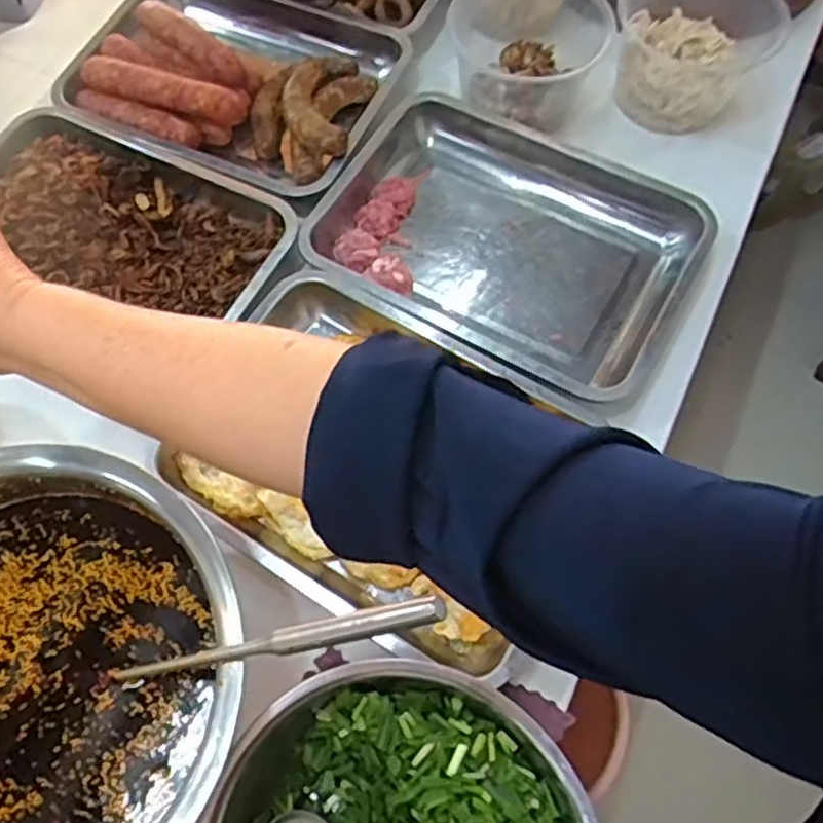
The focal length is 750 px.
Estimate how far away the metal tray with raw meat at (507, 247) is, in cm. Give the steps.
Opposite edges: (348, 164), (672, 325)
Real span ≈ 36.7 cm
Span in pixels = √((672 − 348)² + (325 − 164)²) = 362 px
Distance from the camera = focal length × real span / span in pixels = 750 × 36.7 / 362 = 76.0 cm
